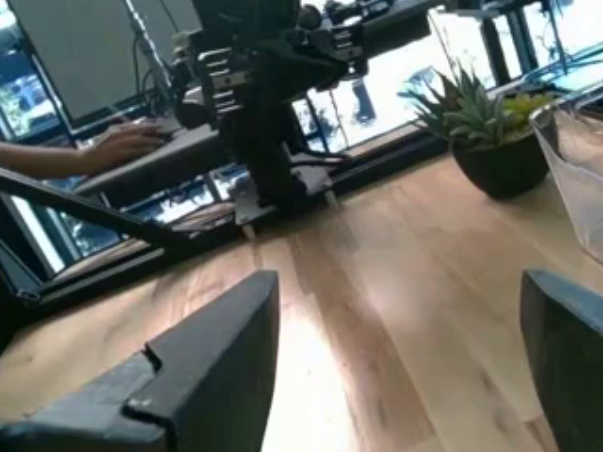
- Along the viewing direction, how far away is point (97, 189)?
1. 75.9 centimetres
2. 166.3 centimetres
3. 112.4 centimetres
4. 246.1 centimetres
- 3.
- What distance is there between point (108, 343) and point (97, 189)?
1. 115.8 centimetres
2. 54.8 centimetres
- 2.
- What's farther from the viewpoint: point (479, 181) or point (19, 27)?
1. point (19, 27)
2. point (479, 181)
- 1.
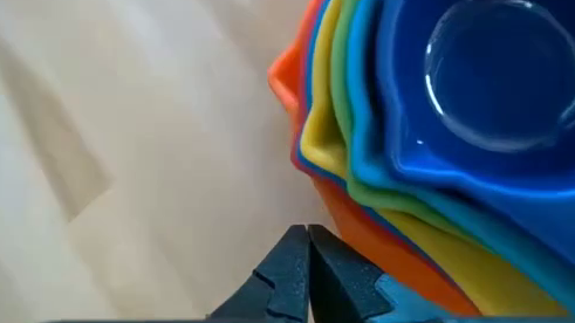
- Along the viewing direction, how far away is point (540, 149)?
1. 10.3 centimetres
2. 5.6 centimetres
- 1.
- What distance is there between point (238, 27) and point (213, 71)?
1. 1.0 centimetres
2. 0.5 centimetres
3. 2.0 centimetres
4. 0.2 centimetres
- 3.
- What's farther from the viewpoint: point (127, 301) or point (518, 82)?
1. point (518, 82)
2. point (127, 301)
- 2.
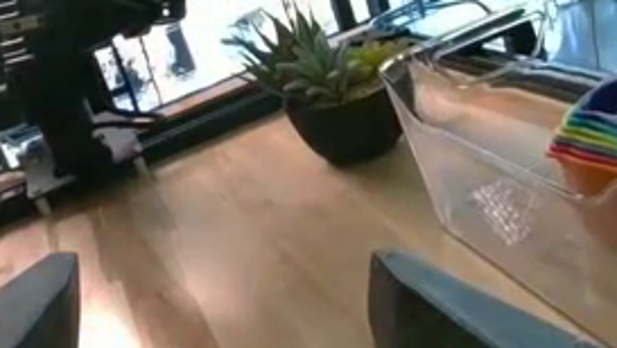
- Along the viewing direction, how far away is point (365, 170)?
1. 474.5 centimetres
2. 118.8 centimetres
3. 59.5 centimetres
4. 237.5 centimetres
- 3.
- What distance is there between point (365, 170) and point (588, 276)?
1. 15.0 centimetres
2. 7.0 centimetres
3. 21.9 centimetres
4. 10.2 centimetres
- 3.
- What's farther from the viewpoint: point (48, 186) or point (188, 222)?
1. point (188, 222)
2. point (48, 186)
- 2.
